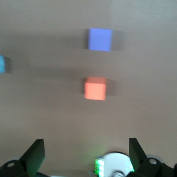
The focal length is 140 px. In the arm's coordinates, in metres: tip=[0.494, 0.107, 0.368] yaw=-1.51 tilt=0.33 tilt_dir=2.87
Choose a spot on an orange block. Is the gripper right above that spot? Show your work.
Orange block: at (95, 88)
Going straight down, the gripper lands at: (103, 61)
Offset right in the image ≈ -0.023 m
Offset up in the image ≈ -0.076 m
Image right, in the arm's axes = (cos(yaw), sin(yaw)) = (cos(-1.51), sin(-1.51)) = (0.061, -0.998)
Image up, in the arm's axes = (-sin(yaw), cos(yaw)) = (0.998, 0.061)
Move = offset right × image right + offset up × image up = -0.023 × (0.061, -0.998) + (-0.076) × (0.998, 0.061) = (-0.077, 0.018) m
Goal = tip + move = (0.494, 0.107) + (-0.077, 0.018) = (0.417, 0.125) m
Distance to move = √((-0.077)² + 0.018²) = 0.079 m
Lined up (within 0.02 m)? 0.079 ≥ 0.02, so no
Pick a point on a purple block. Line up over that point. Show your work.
Purple block: at (100, 39)
Going straight down, the gripper lands at: (103, 61)
Offset right in the image ≈ -0.007 m
Offset up in the image ≈ 0.079 m
Image right, in the arm's axes = (cos(yaw), sin(yaw)) = (cos(-1.51), sin(-1.51)) = (0.061, -0.998)
Image up, in the arm's axes = (-sin(yaw), cos(yaw)) = (0.998, 0.061)
Move = offset right × image right + offset up × image up = -0.007 × (0.061, -0.998) + 0.079 × (0.998, 0.061) = (0.078, 0.012) m
Goal = tip + move = (0.494, 0.107) + (0.078, 0.012) = (0.572, 0.119) m
Distance to move = √(0.078² + 0.012²) = 0.079 m
Lined up before the move (within 0.02 m)? 0.079 ≥ 0.02, so no
